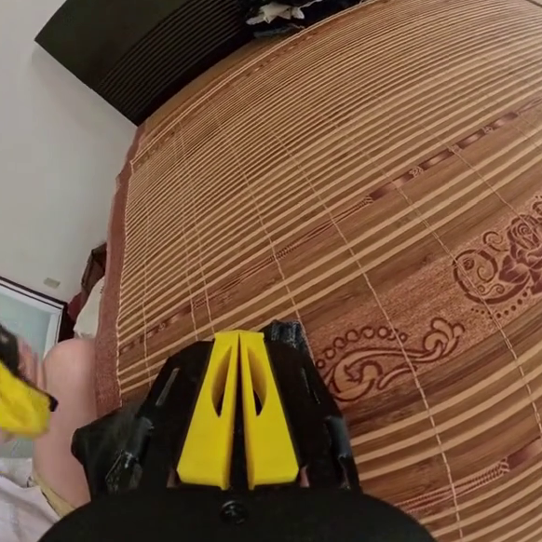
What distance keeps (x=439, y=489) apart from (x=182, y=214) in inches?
21.48

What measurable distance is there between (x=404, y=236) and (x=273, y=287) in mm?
158

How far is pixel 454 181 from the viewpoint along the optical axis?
25.3cm

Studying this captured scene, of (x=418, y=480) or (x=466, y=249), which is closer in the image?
(x=418, y=480)

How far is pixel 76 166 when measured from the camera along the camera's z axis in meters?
1.291

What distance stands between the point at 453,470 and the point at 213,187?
51.7 centimetres

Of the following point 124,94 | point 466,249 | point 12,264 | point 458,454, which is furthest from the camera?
point 12,264

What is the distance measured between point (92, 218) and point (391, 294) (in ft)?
6.482

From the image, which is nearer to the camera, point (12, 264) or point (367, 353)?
point (367, 353)

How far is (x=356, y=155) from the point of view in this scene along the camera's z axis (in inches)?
13.26

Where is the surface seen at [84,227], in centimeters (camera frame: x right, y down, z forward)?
(-135.7, -35.9, 162.2)

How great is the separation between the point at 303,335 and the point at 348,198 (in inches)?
6.88

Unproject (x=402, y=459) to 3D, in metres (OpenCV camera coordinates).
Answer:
(0.114, 0.149, 0.167)

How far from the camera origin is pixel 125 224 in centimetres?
61.3

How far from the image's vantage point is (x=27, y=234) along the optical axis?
145.4cm

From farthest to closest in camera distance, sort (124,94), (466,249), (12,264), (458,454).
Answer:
(12,264) → (124,94) → (466,249) → (458,454)

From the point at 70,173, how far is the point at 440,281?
6.209ft

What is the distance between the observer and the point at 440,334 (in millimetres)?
201

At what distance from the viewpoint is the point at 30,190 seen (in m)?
1.254

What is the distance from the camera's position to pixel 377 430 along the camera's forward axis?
18.8 cm

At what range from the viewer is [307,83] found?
47.9 cm

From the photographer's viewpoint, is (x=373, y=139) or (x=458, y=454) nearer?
(x=458, y=454)

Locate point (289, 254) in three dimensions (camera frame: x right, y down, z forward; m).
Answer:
(0.022, -0.020, 0.321)
